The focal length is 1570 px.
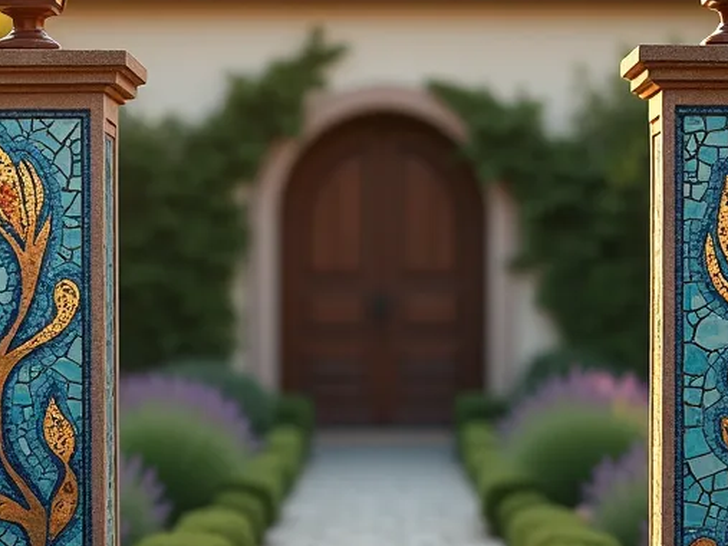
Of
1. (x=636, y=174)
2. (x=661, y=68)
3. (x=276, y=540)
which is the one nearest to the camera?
(x=661, y=68)

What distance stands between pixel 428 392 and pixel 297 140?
9.18 feet

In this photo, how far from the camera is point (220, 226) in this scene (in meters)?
15.2

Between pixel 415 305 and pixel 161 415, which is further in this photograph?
pixel 415 305

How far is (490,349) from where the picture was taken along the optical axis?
15.3m

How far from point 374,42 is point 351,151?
1.10 metres

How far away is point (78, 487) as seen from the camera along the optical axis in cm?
439

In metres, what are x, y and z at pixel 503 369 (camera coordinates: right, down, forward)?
(1.35, 0.94, 15.15)

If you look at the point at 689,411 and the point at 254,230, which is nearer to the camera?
the point at 689,411

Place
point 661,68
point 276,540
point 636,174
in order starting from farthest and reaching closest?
point 636,174 → point 276,540 → point 661,68

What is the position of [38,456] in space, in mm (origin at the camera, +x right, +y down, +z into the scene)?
(-913, 513, 4382)

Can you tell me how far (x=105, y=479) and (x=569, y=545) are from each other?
319 centimetres

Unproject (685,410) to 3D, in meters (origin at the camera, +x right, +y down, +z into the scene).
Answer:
(0.90, 0.38, 4.37)

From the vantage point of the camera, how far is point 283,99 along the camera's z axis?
15.0 meters

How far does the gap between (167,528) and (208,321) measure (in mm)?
5942

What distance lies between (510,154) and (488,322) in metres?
1.68

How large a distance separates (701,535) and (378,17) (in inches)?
451

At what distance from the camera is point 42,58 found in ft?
14.1

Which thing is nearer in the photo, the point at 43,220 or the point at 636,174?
the point at 43,220

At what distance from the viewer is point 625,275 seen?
14.9m

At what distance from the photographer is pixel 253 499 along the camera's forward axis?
9.17 meters

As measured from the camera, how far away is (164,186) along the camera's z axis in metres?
15.0

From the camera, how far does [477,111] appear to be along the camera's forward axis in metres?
15.0
